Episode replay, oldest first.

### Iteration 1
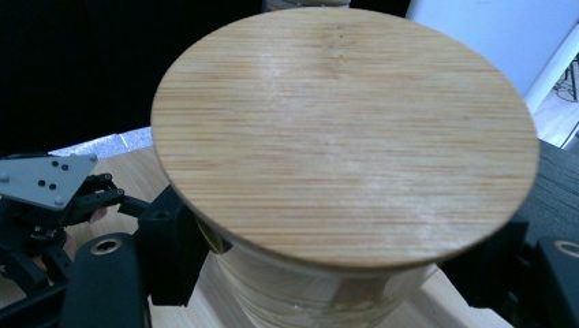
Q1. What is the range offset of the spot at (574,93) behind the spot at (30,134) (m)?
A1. Approx. 1.99m

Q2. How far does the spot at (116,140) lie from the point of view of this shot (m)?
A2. Approx. 1.55m

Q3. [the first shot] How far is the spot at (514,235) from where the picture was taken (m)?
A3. Approx. 0.07m


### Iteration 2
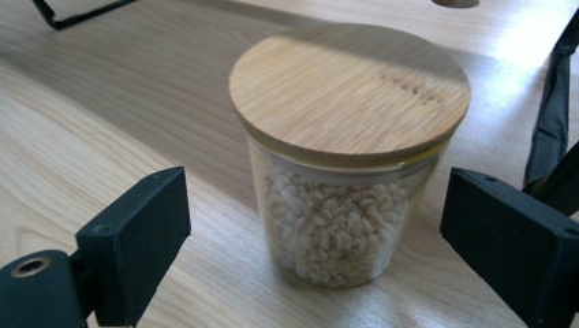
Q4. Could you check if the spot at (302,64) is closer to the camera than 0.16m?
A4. Yep

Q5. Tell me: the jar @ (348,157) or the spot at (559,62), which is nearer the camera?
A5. The jar @ (348,157)

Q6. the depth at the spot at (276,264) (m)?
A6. Approx. 0.13m


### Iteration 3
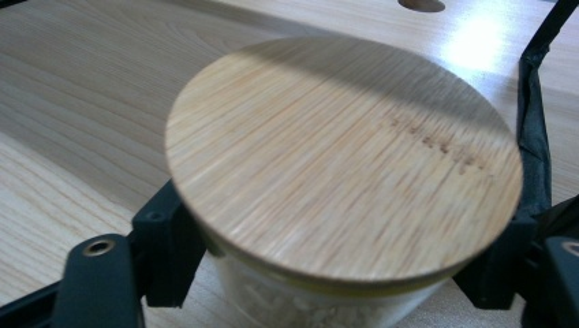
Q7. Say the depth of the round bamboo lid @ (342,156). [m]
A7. Approx. 0.05m

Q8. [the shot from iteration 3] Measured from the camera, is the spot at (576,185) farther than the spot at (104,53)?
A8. Nope


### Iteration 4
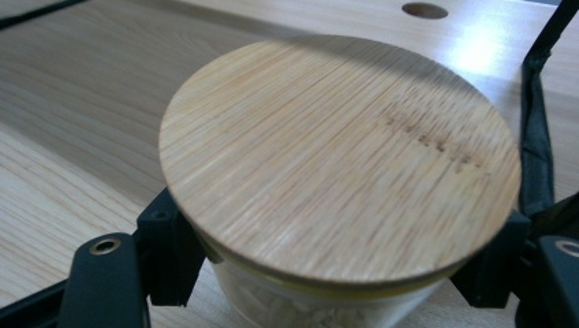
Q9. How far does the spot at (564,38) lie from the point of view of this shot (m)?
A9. Approx. 0.28m

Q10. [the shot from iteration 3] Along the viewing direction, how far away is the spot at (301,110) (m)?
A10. Approx. 0.06m

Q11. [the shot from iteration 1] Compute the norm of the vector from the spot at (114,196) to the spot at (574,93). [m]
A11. Approx. 4.21m

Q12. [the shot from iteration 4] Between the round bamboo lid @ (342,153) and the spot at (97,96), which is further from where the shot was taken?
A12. The spot at (97,96)

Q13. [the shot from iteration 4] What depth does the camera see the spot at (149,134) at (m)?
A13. Approx. 0.18m

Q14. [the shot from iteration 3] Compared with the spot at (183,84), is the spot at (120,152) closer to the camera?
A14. Yep

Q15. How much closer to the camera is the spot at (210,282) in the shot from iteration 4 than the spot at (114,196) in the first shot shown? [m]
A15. 0.19m

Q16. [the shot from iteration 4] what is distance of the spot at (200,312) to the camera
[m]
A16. Approx. 0.11m

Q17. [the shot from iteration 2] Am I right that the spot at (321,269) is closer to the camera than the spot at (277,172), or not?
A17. Nope

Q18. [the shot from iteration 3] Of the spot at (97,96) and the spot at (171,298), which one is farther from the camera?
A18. The spot at (97,96)

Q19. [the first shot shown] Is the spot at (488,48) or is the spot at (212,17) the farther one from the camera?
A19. The spot at (488,48)

